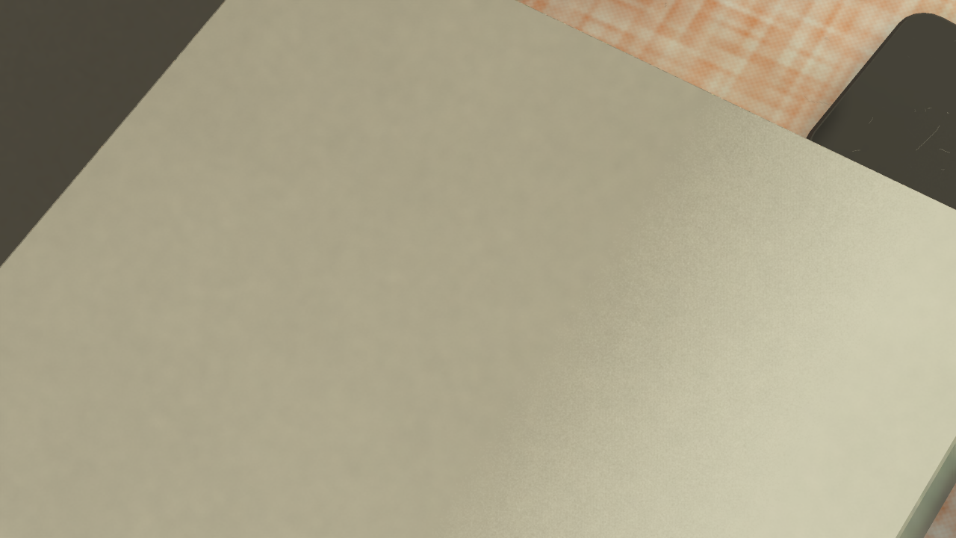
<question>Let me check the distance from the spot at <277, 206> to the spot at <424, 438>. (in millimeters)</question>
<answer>A string stretched from the spot at <277, 206> to the spot at <424, 438> would measure 87 millimetres.</answer>
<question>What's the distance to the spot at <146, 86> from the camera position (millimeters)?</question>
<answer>In camera coordinates, the spot at <146, 86> has a depth of 1281 millimetres.</answer>
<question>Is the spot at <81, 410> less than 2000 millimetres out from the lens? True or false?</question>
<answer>true</answer>
